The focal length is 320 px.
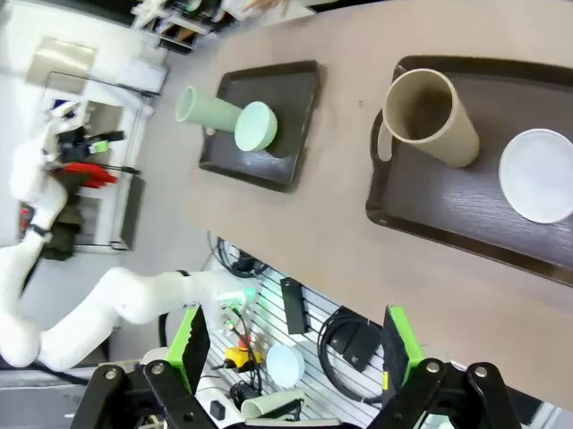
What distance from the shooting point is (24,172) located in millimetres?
609

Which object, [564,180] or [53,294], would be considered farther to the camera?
[53,294]

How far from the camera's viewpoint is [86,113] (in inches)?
121.90

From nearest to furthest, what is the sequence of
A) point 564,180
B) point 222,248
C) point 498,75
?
point 564,180
point 498,75
point 222,248

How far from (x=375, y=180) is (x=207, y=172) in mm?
557

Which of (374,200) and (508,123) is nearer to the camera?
(508,123)

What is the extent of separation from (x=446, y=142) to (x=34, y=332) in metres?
0.88

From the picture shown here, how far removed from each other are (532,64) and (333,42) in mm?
414

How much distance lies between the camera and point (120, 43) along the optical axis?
3009 millimetres

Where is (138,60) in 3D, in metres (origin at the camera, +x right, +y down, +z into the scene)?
(-1.737, -1.870, 3.168)

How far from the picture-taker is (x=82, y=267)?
142.60 inches

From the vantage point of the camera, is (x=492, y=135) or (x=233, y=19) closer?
(x=492, y=135)

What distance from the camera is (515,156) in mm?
338

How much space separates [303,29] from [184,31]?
8.907 feet

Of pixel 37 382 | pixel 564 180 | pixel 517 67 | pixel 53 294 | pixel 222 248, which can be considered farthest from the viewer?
pixel 53 294

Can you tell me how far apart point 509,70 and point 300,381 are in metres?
0.83

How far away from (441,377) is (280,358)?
2.504ft

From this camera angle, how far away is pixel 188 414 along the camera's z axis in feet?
0.25

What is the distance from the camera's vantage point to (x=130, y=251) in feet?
12.61

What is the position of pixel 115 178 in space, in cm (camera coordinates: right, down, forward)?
(-211.7, -52.9, 359.0)

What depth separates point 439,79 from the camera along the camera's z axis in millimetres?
305

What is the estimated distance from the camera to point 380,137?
0.53m

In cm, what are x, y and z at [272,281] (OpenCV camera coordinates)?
(-4.3, 16.7, 89.6)
